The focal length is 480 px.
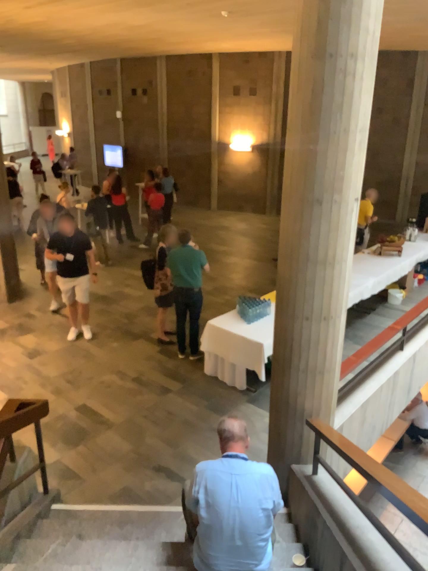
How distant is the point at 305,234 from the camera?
3.24 meters

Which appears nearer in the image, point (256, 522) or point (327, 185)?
point (256, 522)

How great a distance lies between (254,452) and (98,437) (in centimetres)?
161

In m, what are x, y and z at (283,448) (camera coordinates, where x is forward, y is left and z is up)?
(3.79, -0.55, -1.34)

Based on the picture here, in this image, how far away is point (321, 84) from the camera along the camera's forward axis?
2916 mm

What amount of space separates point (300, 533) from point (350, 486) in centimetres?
106

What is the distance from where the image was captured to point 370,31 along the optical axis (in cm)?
294

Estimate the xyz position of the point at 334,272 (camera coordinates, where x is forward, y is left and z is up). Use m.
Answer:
(3.33, -0.84, 0.05)

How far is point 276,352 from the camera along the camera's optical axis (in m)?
3.64

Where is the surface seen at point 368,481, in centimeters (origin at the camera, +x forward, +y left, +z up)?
(235, -76, -99)

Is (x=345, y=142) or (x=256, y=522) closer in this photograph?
(x=256, y=522)

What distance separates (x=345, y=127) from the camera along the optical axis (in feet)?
9.98

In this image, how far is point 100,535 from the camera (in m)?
3.37

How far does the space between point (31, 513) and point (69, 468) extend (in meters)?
0.86

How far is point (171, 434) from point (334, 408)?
169 cm

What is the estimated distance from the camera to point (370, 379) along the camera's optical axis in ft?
15.6

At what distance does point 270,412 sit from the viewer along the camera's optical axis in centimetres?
381

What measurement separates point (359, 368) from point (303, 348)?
147 centimetres

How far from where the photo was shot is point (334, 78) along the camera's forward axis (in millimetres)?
2912

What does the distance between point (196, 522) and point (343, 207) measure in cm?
227
